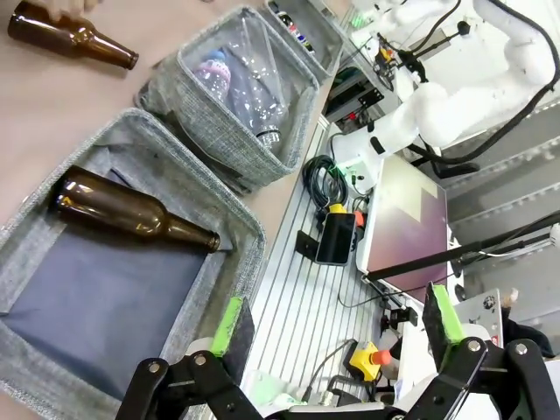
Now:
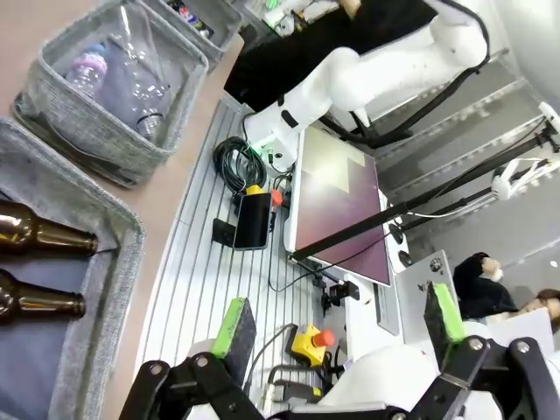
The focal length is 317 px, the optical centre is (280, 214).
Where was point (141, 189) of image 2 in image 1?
[253, 197]
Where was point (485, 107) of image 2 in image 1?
[550, 149]
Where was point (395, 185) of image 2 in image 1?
[457, 217]
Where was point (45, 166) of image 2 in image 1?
[178, 165]
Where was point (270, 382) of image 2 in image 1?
[329, 390]
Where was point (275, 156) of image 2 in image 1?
[357, 178]
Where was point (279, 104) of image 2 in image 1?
[369, 130]
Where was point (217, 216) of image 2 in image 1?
[301, 228]
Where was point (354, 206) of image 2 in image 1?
[423, 236]
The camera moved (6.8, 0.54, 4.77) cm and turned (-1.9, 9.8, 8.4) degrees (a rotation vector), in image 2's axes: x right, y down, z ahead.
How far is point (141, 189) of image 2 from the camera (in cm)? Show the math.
Same point in image 1: (253, 197)
Lens distortion: too large to triangulate
Depth ≈ 41.8 cm
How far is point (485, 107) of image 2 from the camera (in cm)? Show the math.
Same point in image 1: (550, 149)
Lens distortion: too large to triangulate
Depth ≈ 266.3 cm
